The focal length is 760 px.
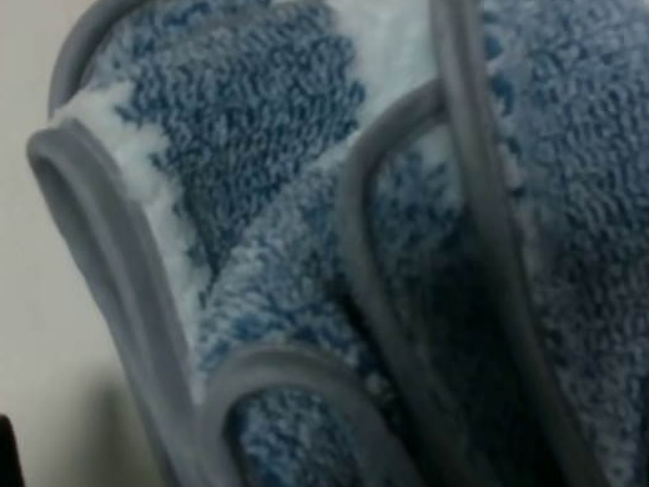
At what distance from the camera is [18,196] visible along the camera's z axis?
5.43 inches

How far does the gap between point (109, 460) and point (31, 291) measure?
34 millimetres

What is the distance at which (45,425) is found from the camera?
5.45 inches

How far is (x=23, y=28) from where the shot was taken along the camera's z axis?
0.140 meters

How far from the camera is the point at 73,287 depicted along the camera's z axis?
0.460 feet

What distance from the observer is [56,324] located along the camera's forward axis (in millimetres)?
140

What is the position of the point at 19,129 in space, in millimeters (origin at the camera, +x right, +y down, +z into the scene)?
(-55, -21, 138)

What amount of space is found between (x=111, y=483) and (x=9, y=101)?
7.2cm

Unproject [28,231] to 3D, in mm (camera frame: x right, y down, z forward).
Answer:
(-54, -2, 138)

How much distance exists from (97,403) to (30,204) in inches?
1.52

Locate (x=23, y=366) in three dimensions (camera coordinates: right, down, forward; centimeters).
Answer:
(-5.4, 2.2, 13.8)

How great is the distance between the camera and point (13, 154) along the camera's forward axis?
138mm

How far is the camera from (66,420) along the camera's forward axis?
0.140m

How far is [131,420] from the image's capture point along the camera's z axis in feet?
0.469

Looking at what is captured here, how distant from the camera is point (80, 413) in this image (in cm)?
14.0
